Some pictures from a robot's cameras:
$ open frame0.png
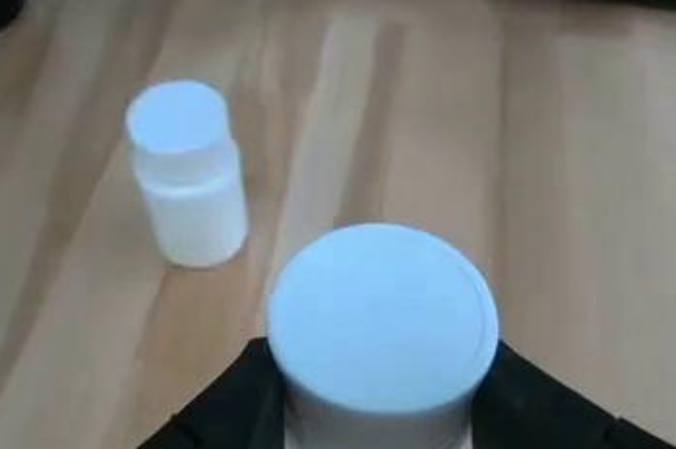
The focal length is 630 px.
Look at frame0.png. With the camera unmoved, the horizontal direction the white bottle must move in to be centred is right.
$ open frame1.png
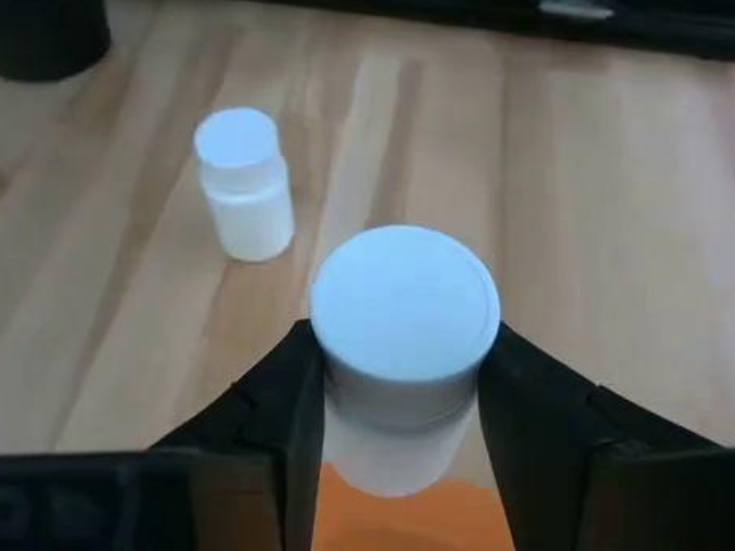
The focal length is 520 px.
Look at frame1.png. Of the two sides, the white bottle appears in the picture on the left.
